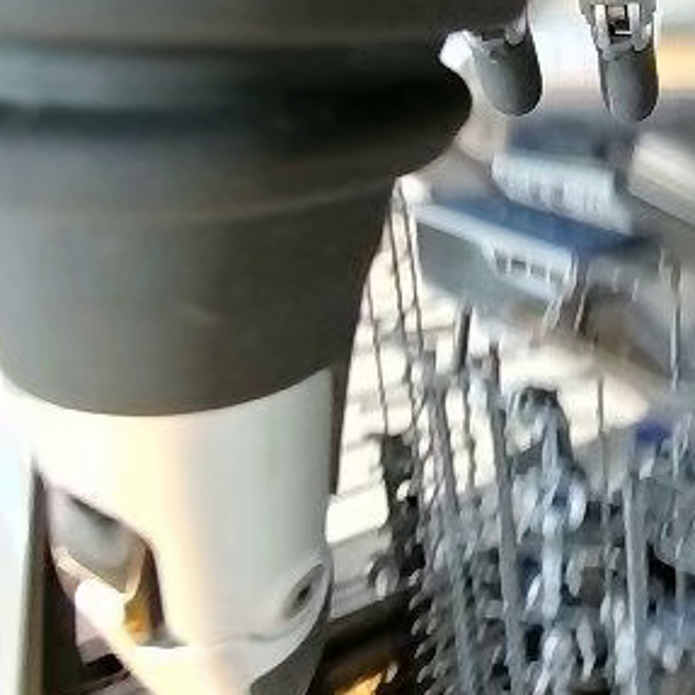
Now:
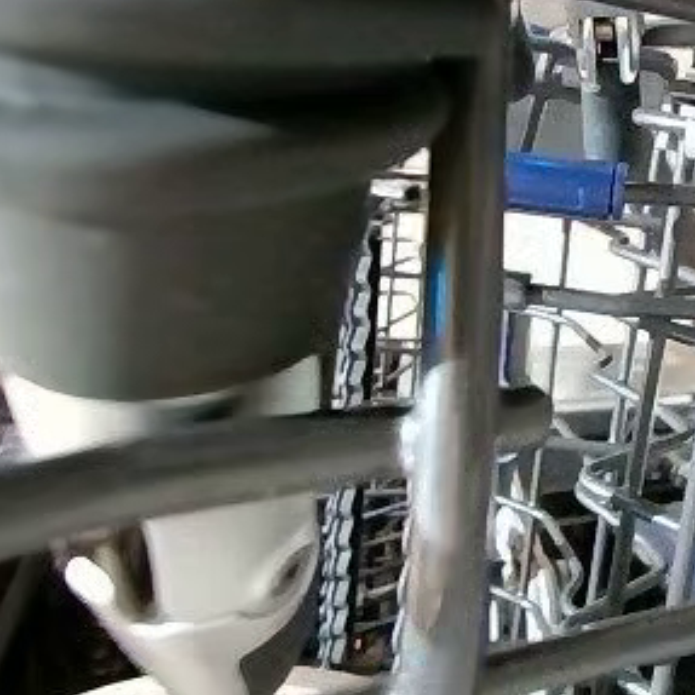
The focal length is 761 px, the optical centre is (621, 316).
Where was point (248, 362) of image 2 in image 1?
on the gripper
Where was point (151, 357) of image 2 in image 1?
on the gripper
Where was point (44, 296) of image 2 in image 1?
on the gripper
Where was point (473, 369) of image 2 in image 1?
moved
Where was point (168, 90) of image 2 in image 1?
on the gripper
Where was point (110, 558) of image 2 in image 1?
on the gripper
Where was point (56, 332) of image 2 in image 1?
on the gripper
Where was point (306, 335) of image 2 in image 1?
on the gripper
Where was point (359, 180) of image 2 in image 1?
on the gripper
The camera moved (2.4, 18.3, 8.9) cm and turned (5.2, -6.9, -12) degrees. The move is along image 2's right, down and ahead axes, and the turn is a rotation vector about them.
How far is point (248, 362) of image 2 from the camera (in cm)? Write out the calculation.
Same point in image 1: it moves with the camera, so can't triangulate
Estimated depth ~ 7.4 cm
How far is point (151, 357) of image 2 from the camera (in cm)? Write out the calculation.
Same point in image 1: it moves with the camera, so can't triangulate
Estimated depth ~ 6.9 cm
